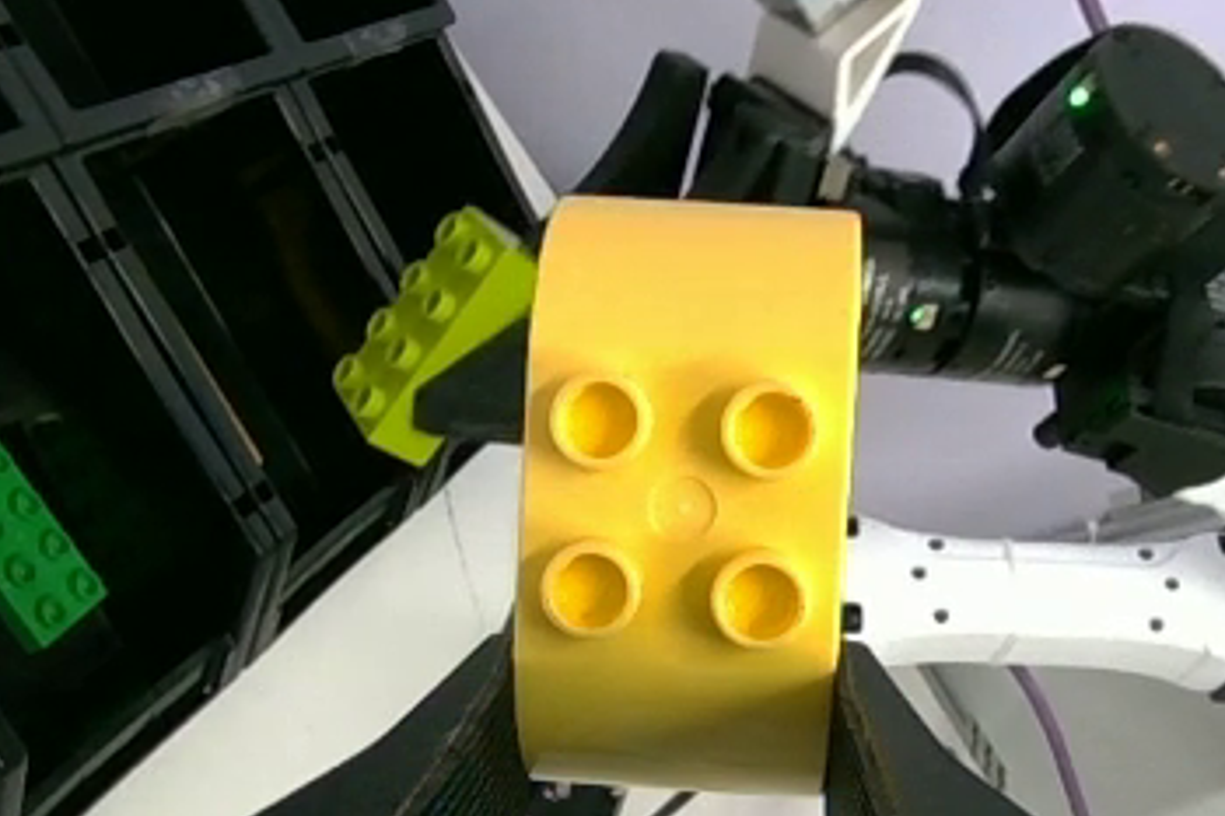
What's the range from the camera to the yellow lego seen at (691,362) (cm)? 13.0
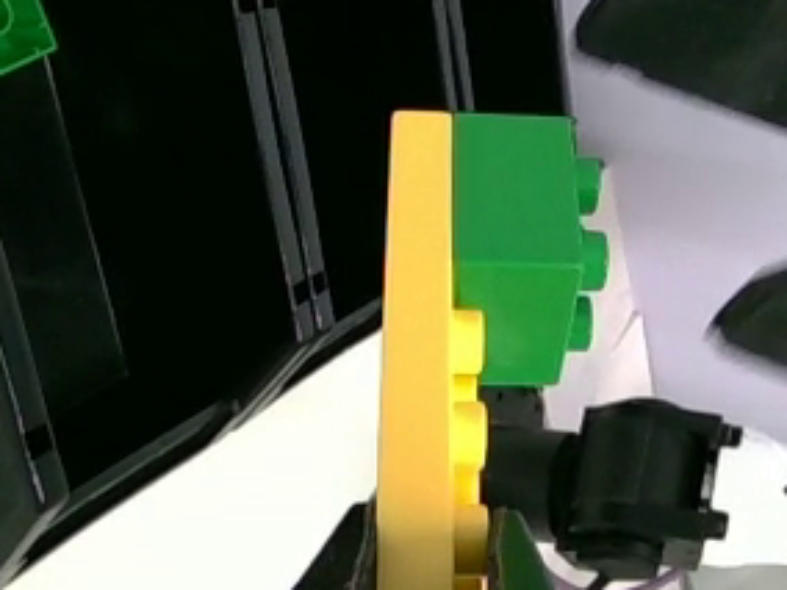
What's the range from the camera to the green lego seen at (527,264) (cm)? 15.6
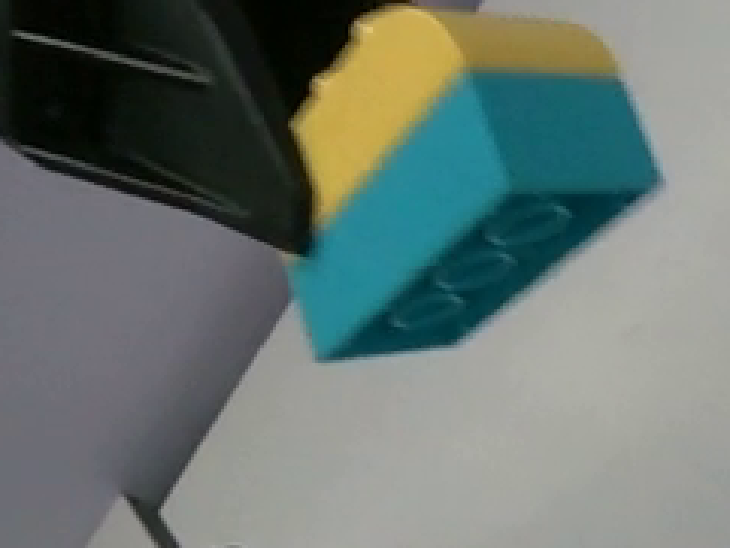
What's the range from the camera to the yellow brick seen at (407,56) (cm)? 17.7
